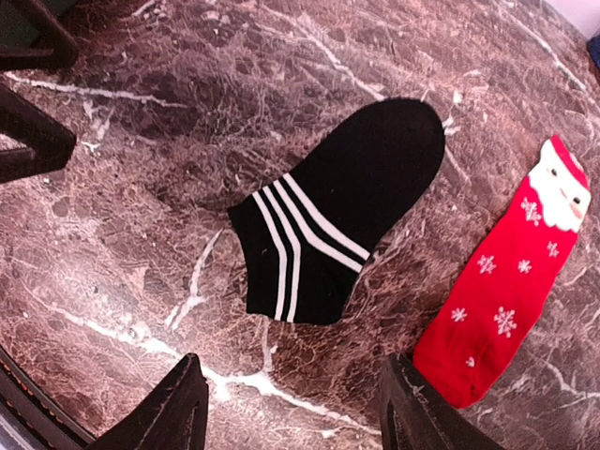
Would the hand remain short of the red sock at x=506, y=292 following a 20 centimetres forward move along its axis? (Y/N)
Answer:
N
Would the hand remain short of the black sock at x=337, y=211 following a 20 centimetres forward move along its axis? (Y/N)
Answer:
N
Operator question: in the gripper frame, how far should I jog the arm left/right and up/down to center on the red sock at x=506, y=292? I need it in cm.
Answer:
15.9 centimetres to the right; 4.3 centimetres down
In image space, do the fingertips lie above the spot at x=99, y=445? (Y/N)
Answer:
Y
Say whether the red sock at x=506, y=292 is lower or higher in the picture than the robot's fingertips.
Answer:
higher
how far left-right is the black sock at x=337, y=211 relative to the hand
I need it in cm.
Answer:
2.9 centimetres to the right
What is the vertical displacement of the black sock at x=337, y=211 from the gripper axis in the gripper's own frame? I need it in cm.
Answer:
0.6 centimetres up
